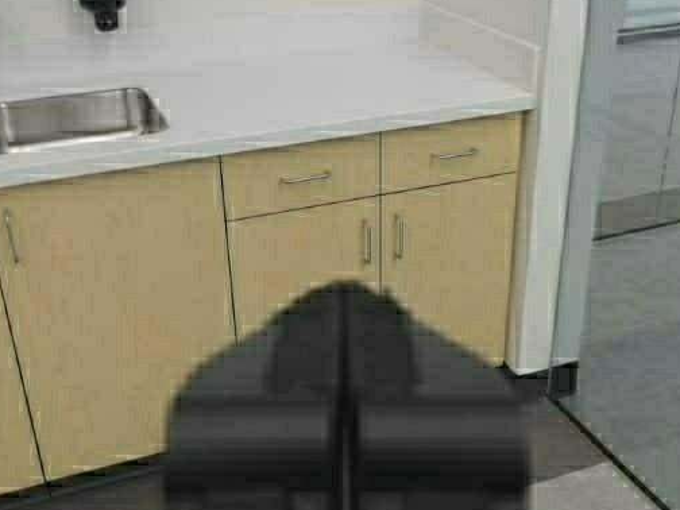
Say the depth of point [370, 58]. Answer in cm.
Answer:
211.2
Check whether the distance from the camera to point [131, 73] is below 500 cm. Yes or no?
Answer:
yes
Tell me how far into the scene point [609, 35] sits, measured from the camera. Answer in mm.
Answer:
1780
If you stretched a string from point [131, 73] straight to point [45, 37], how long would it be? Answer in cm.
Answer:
19.8
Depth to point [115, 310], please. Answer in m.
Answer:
1.727
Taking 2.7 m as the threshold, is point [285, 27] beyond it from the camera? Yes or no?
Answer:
no
